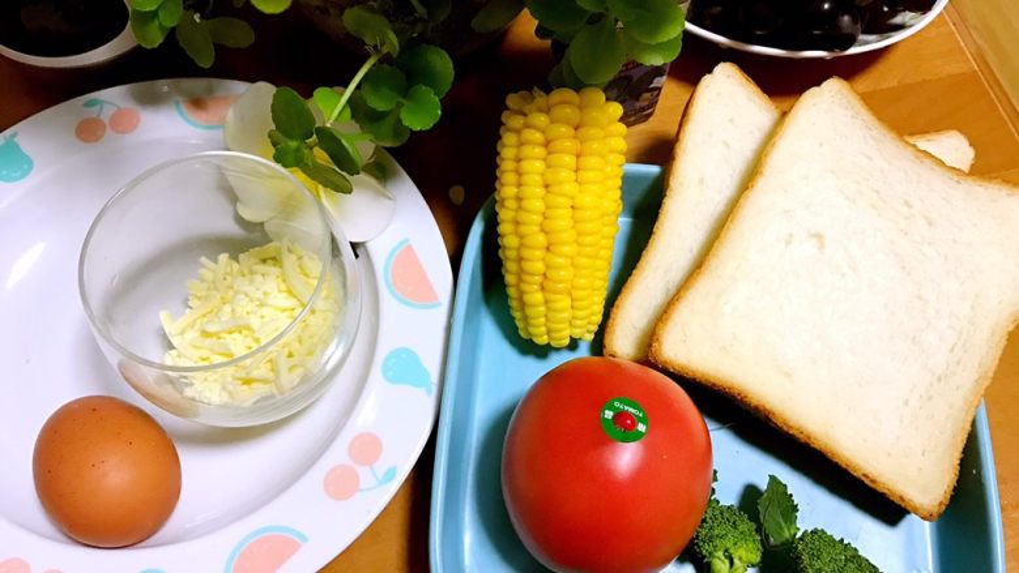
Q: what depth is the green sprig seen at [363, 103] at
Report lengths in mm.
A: 436 mm.
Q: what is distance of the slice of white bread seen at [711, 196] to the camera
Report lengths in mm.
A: 498 mm.
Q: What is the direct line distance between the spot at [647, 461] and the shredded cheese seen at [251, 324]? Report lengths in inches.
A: 5.6 in.
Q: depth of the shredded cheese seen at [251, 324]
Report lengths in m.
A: 0.448 m.
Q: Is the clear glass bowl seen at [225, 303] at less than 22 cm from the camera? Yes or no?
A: No.
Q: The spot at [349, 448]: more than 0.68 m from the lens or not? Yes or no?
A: No.
